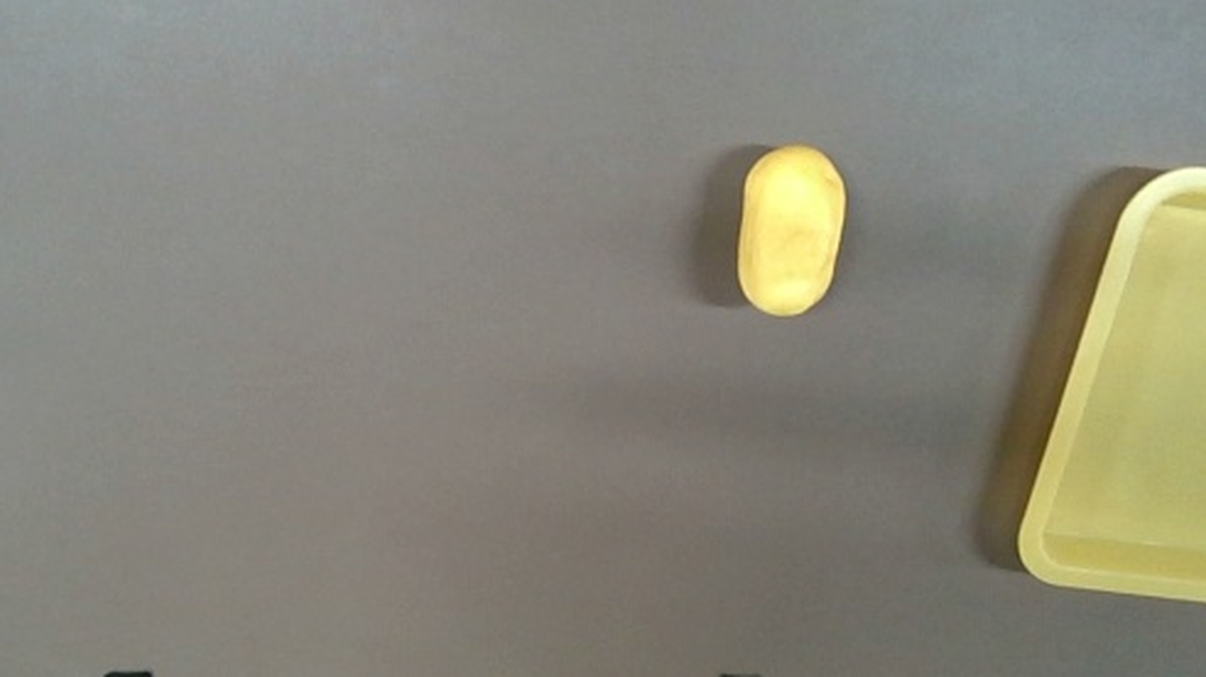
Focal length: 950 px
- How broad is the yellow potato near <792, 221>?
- Maybe 4.9 centimetres.
